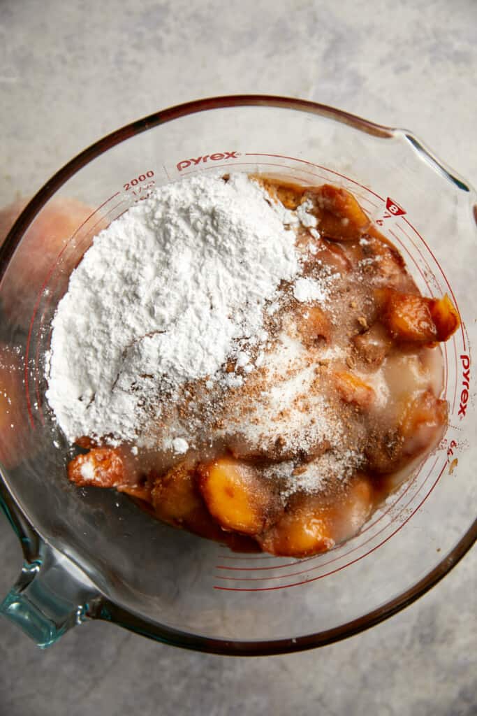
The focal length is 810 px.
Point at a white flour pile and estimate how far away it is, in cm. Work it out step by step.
Pixel: (165, 301)
Endpoints: (55, 414), (263, 191)
Size in the image = sqrt((263 - 55)**2 + (414 - 191)**2) = 305 px
Actual size ~ 13.0 cm
Depth = focal length * actual size / size in the image = 810 * 13.0 / 305 = 34.5 cm
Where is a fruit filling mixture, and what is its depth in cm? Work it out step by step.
Pixel: (250, 362)
Endpoints: (59, 305), (445, 425)
Size in the image = sqrt((445 - 59)**2 + (425 - 305)**2) = 404 px
Actual size ~ 17.3 cm
Depth = focal length * actual size / size in the image = 810 * 17.3 / 404 = 34.7 cm
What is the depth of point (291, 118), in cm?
37.3
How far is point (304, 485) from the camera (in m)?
0.34
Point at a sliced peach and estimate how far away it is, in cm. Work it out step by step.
Pixel: (318, 522)
Endpoints: (262, 547), (371, 496)
Size in the image = sqrt((371 - 262)**2 + (547 - 496)**2) = 120 px
Actual size ~ 5.1 cm
Depth = focal length * actual size / size in the image = 810 * 5.1 / 120 = 34.4 cm
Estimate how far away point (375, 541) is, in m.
0.37
